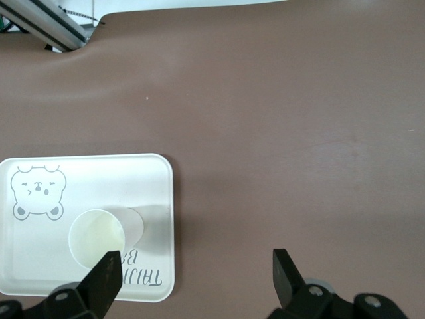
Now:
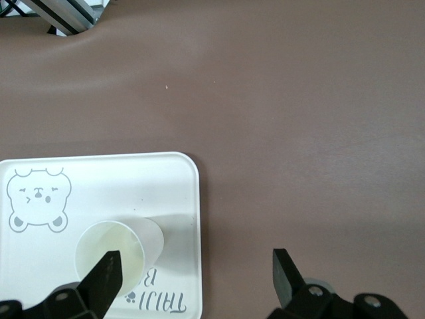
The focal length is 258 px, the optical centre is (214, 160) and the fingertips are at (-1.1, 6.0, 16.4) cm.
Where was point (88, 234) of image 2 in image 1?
[80, 221]
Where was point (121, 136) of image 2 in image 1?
[108, 139]
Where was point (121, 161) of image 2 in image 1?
[108, 160]
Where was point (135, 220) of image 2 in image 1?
[119, 209]
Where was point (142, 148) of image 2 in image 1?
[126, 149]
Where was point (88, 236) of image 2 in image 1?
[80, 222]
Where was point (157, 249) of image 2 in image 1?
[137, 234]
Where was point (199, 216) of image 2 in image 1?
[173, 207]
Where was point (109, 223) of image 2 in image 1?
[98, 211]
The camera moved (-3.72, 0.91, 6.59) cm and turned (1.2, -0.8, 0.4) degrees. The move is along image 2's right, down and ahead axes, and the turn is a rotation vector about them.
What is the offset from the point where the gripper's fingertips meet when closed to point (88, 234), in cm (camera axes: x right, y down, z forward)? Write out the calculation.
In image 1: (80, 221)
Lens distortion: small
With the camera's turn undone = (80, 221) rotated by (-1.2, 0.8, -0.4) degrees = (84, 227)
Parallax in y = 227 - 234 = -7 px, too small to triangulate
Estimated depth ≈ 26.8 cm
Right of the camera ≈ -13.2 cm
Down from the camera ≈ 7.8 cm
From the fingertips = (right, down, depth) - fingertips = (-13.2, 7.8, 26.8) - (-1.1, 6.0, 16.4) = (-12.1, 1.8, 10.4) cm
Between the fingers? no
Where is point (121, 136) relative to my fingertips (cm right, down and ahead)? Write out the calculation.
In image 1: (108, 139)
Lens distortion: small
With the camera's turn undone = (108, 139) rotated by (-1.2, 0.8, -0.4) degrees = (112, 145)
Parallax in x = 112 - 121 = -9 px, too small to triangulate
Estimated depth ≈ 34.9 cm
Right of the camera = (x - centre x) × depth / focal length = (121 - 214) × 34.9 / 258 = -12.6 cm
Down from the camera = (y - centre y) × depth / focal length = (136 - 160) × 34.9 / 258 = -3.2 cm
From the fingertips = (right, down, depth) - fingertips = (-12.6, -3.2, 34.9) - (-1.1, 6.0, 16.4) = (-11.5, -9.2, 18.5) cm
Between the fingers? no
